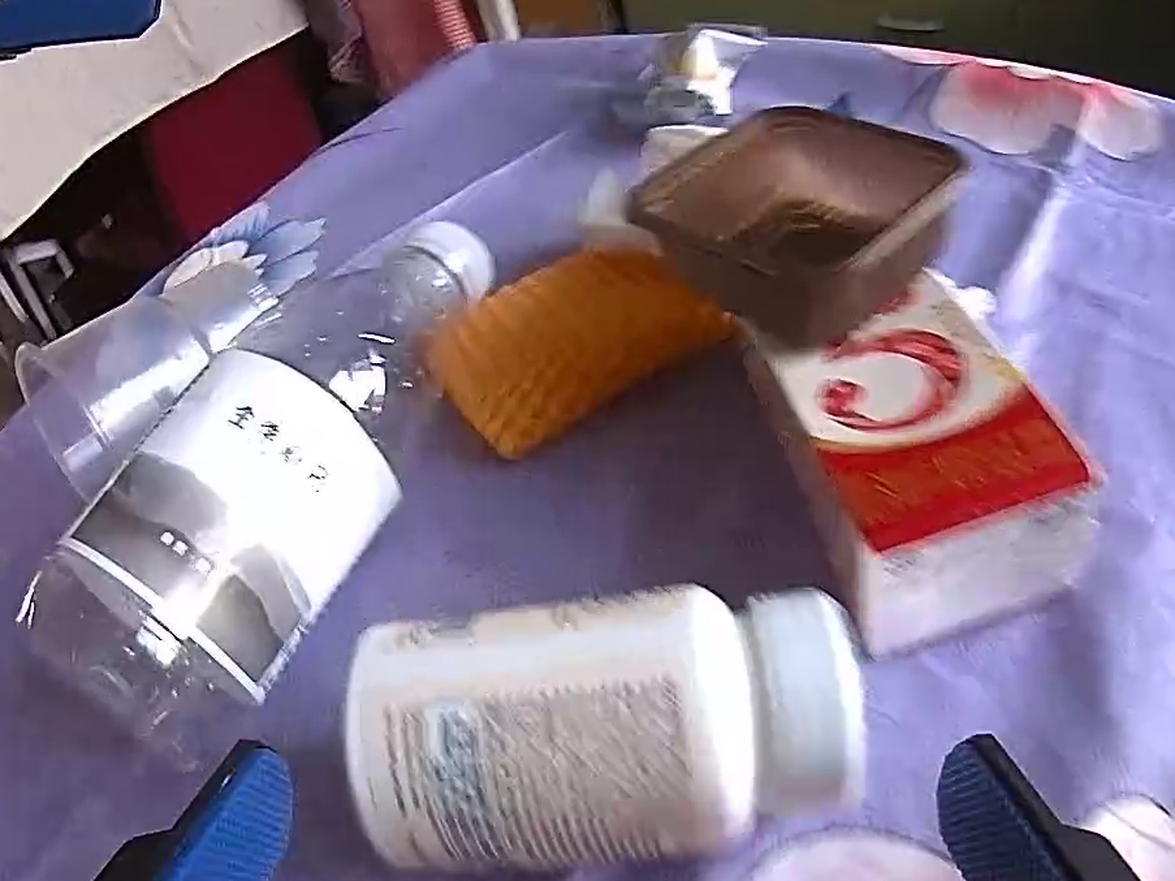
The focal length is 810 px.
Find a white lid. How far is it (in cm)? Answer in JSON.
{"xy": [807, 702], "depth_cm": 11.9}
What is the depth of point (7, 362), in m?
2.237
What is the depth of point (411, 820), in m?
0.119
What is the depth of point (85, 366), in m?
0.204
